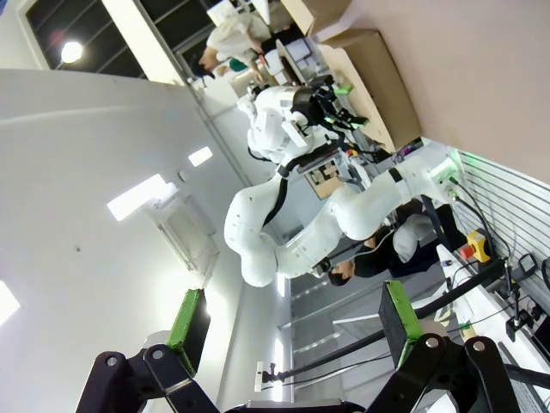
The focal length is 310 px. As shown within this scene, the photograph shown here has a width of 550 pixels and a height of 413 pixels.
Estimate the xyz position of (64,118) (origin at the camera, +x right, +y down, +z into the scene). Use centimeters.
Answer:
(-170.0, -76.2, 204.3)

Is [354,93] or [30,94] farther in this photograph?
[30,94]

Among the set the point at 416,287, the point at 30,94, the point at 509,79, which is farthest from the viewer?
the point at 416,287

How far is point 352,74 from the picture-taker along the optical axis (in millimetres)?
554

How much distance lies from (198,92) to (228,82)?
58.9 cm

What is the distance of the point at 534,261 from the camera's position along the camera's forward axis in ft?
1.797

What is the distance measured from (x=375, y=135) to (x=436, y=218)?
1.828 m

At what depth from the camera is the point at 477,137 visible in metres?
0.383

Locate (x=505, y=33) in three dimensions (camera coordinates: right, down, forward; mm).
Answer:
(222, -172, 204)

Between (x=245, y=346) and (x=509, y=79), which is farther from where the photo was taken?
(x=245, y=346)

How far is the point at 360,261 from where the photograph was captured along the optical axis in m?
2.901

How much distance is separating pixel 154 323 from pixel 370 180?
2.045 metres

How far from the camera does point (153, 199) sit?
2804 millimetres

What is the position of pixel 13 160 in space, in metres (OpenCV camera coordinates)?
(-1.627, -0.326, 1.439)

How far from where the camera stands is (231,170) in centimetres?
554.6

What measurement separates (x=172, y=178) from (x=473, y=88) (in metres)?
3.351

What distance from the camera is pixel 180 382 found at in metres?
0.080

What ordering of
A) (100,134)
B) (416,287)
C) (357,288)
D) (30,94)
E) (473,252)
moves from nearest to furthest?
(473,252) → (30,94) → (100,134) → (416,287) → (357,288)

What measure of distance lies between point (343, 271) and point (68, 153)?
8.865 ft

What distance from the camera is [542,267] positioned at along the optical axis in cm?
47.2

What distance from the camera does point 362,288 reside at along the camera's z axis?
450.5 cm

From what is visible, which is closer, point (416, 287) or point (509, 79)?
point (509, 79)

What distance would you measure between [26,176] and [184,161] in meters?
2.453
